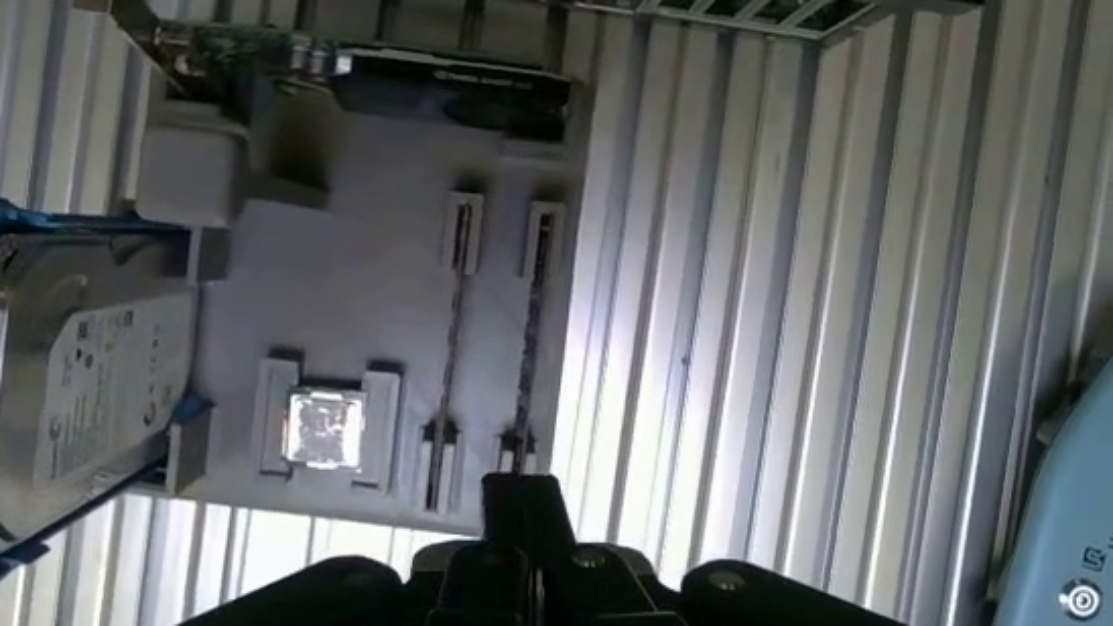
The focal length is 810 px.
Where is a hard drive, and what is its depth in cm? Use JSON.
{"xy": [59, 364], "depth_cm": 26.3}
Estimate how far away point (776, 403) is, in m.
0.375
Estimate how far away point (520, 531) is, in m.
0.131
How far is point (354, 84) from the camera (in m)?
0.305
